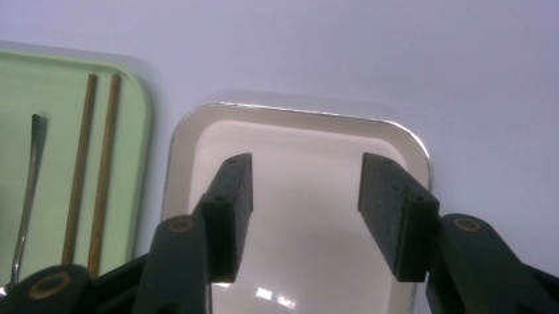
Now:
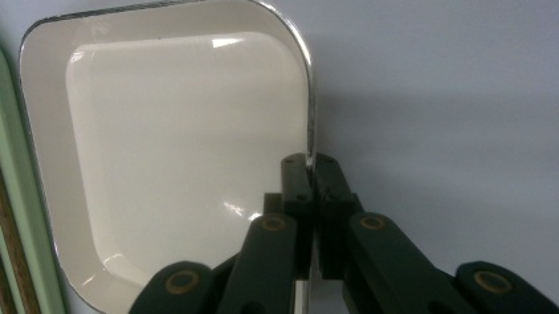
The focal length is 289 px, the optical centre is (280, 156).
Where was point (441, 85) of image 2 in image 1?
[500, 187]
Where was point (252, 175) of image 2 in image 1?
[345, 232]
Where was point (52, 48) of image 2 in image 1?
[204, 110]
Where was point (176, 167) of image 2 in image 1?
[280, 216]
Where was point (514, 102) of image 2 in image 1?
[552, 207]
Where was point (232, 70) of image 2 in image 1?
[345, 151]
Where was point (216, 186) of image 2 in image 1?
[312, 236]
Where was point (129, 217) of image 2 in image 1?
hidden
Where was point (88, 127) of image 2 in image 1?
[208, 172]
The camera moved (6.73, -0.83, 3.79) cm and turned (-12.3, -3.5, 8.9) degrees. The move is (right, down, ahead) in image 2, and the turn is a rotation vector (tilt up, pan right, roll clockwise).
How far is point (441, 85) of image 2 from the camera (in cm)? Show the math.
In image 1: (500, 187)
Lens distortion: small
With the camera's turn undone = (500, 187) rotated by (12.3, 3.5, -8.9) degrees = (530, 87)
Parallax in x = 530 - 441 = 89 px
Pixels from centre = 530 - 280 = 250 px
Depth = (focal length × move right - pixels from centre × move ahead) / parallax = (289 × 6.73 - 250 × 3.79) / 89 = (1944.97 - 947.5) / 89 = 997.47 / 89 = 11.2 cm
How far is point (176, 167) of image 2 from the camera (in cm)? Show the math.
In image 1: (280, 216)
Lens distortion: small
With the camera's turn undone = (280, 216) rotated by (12.3, 3.5, -8.9) degrees = (302, 151)
Parallax in x = 302 - 176 = 126 px
Pixels from centre = 302 - 280 = 22 px
Depth = (focal length × move right - pixels from centre × move ahead) / parallax = (289 × 6.73 - 22 × 3.79) / 126 = (1944.97 - 83.38) / 126 = 1861.59 / 126 = 14.8 cm
